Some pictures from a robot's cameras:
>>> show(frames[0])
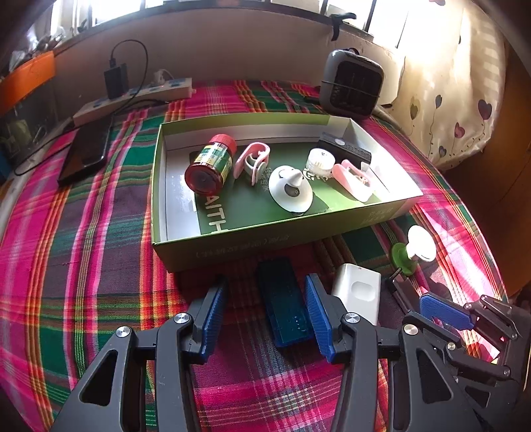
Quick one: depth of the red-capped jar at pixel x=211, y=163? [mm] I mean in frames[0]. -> 141 mm from the camera.
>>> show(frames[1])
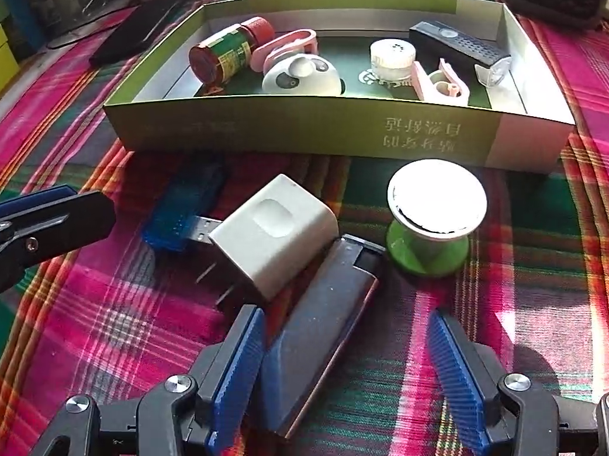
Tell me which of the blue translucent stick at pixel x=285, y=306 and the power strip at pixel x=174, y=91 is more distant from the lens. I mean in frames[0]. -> The power strip is the farther one.
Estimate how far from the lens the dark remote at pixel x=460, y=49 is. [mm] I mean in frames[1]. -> The depth is 190 mm.
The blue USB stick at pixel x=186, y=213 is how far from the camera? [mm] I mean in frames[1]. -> 143 mm from the camera.
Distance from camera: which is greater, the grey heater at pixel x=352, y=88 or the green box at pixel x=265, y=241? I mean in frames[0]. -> the grey heater
